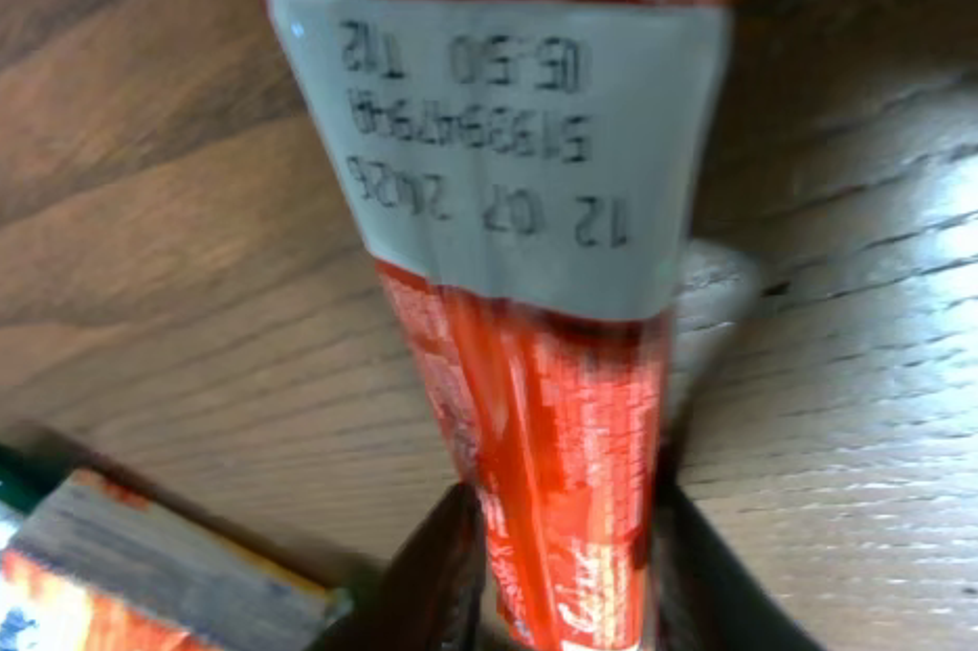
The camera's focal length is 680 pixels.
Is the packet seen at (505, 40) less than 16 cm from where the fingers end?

Yes

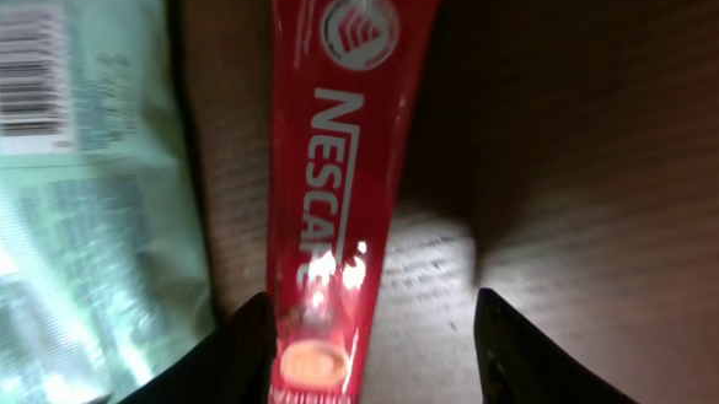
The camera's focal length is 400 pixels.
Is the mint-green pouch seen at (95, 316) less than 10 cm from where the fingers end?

Yes

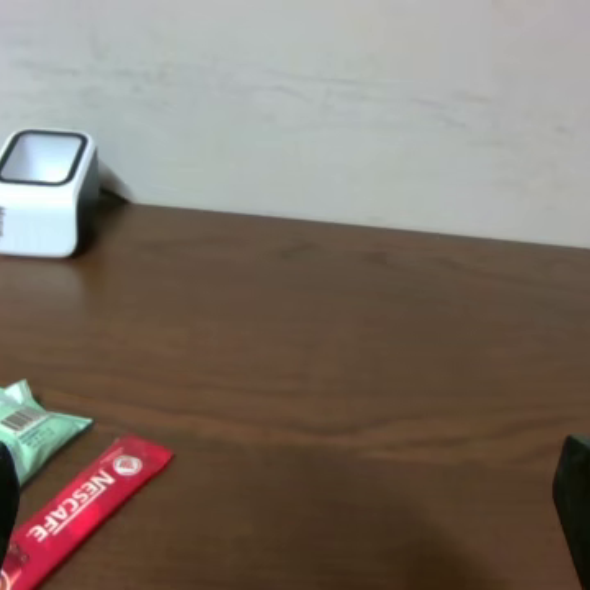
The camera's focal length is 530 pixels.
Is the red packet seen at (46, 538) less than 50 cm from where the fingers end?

Yes

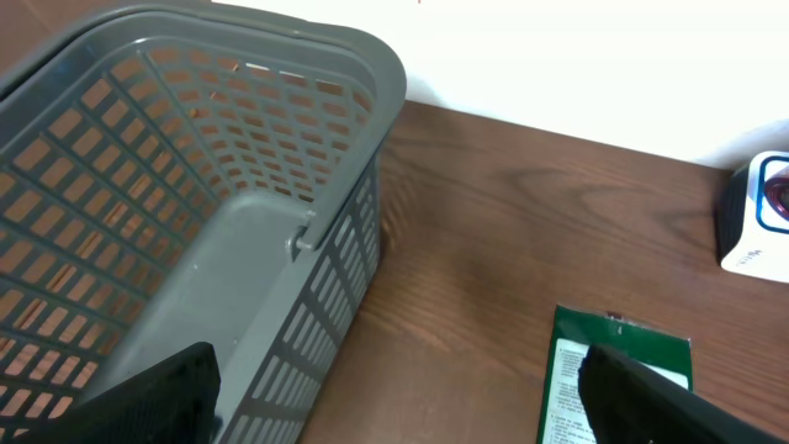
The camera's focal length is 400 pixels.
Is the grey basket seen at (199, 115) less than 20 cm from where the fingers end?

No

